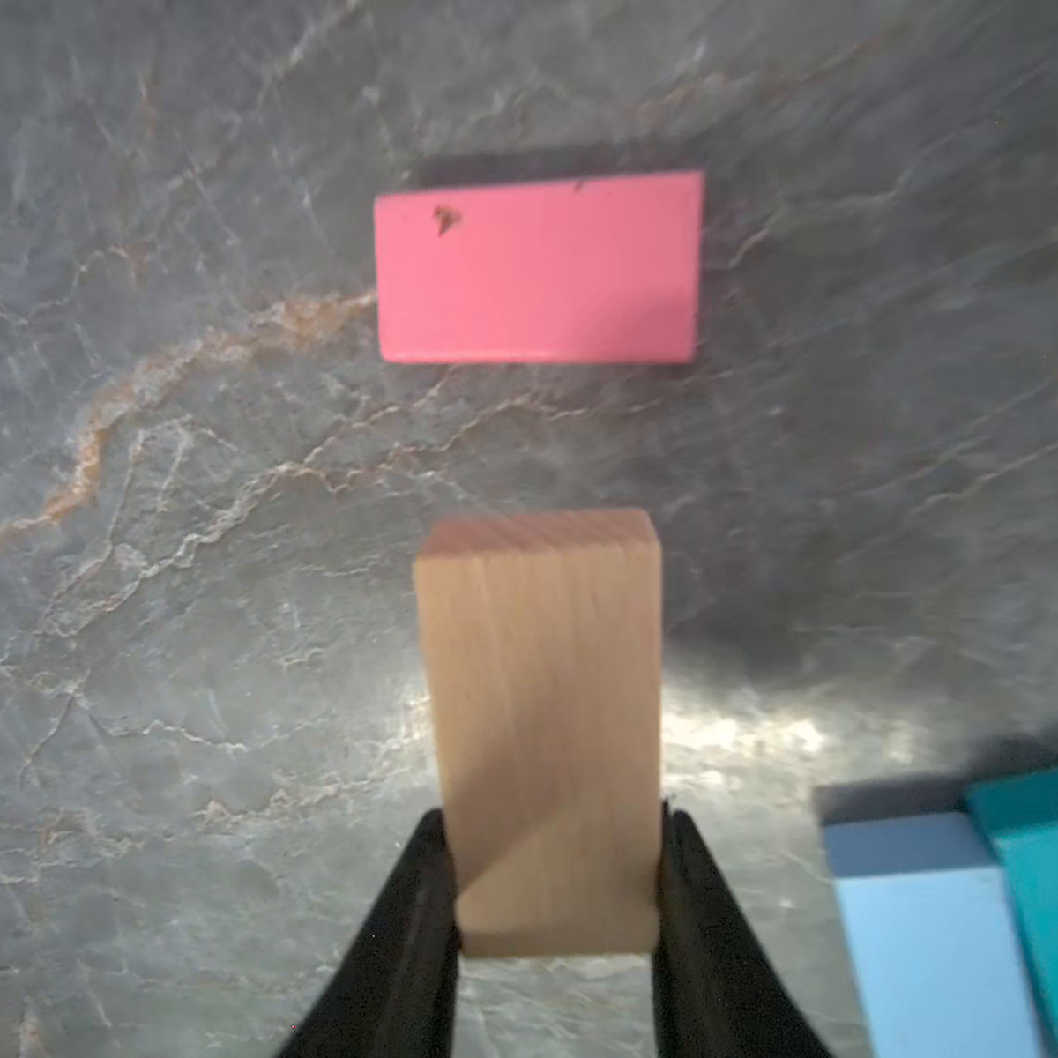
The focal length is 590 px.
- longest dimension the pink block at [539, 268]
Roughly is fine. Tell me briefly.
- I'd say 0.06 meters.
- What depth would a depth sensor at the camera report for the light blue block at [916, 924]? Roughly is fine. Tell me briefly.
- Estimated at 0.11 meters.
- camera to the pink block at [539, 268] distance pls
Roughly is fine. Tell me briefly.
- The camera is 0.11 meters from the pink block at [539, 268].
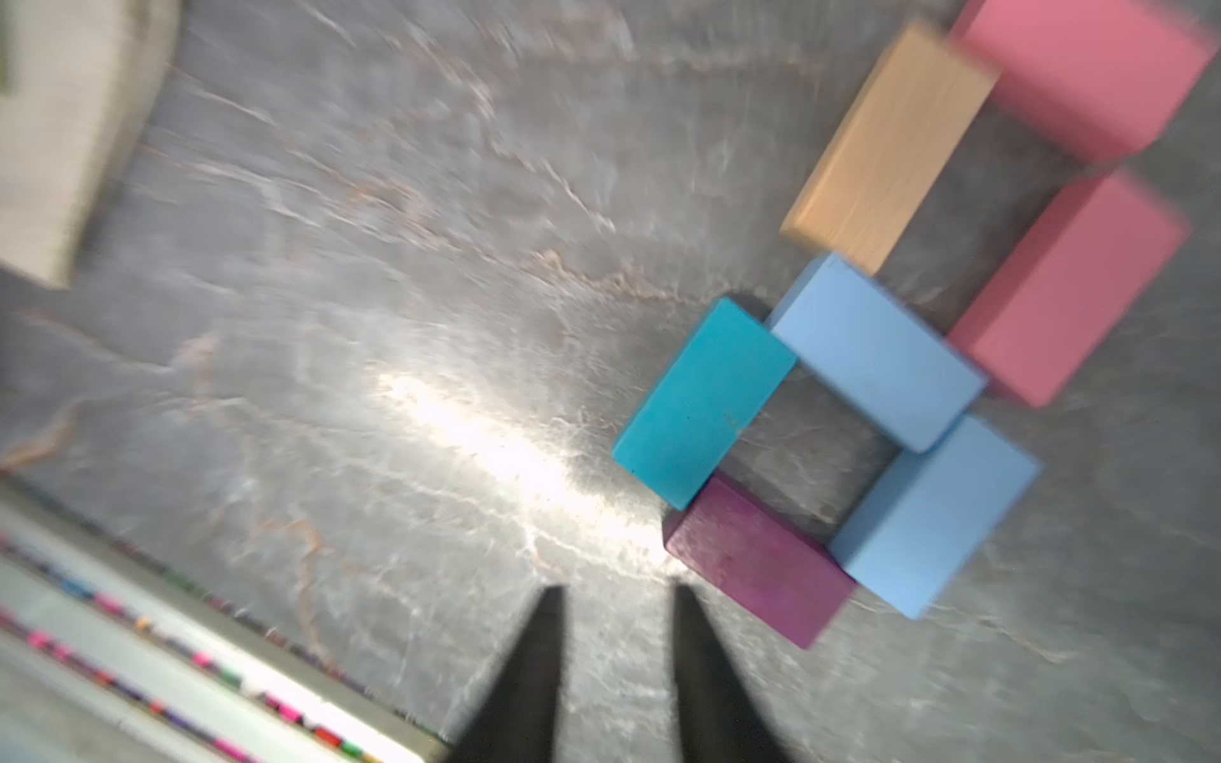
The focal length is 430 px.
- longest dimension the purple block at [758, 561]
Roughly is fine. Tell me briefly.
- I'd say 0.06 meters.
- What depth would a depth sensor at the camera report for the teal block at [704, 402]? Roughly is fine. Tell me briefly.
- Estimated at 0.14 meters.
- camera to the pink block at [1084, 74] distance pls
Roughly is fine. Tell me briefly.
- The camera is 0.12 meters from the pink block at [1084, 74].
